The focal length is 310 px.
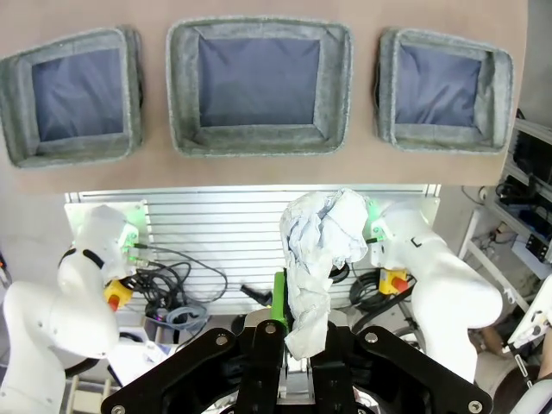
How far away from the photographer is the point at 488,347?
2097mm

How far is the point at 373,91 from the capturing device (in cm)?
54.5

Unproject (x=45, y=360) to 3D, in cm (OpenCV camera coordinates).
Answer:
(-39.8, 25.3, 38.2)

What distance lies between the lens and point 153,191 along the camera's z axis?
73.9 cm

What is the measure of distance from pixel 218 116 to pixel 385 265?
624 mm

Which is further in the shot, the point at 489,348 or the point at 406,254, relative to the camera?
the point at 489,348

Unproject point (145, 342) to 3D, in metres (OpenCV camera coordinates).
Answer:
(-0.425, 0.420, 0.879)

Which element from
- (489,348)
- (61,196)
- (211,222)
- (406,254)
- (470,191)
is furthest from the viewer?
(489,348)

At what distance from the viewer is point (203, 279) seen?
35.04 inches

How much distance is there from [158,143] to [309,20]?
1.131 feet

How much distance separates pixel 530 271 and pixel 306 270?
10.950ft

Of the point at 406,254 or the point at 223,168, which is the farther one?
the point at 406,254

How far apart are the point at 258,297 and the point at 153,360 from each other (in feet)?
1.40

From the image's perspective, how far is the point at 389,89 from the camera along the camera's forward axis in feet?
1.58

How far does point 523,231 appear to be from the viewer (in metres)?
1.36

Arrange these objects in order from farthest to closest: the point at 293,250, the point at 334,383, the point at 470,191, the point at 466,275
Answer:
the point at 470,191, the point at 466,275, the point at 293,250, the point at 334,383

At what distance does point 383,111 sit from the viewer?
523 mm

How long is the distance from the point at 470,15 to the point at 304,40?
1.232ft

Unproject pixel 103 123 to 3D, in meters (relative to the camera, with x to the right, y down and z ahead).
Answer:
(-0.326, -0.164, 0.507)

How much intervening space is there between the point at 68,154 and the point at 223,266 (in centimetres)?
52.3

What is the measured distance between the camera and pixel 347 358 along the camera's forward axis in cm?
9.9

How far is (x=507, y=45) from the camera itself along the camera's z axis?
19.84 inches

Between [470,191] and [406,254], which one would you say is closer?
[406,254]
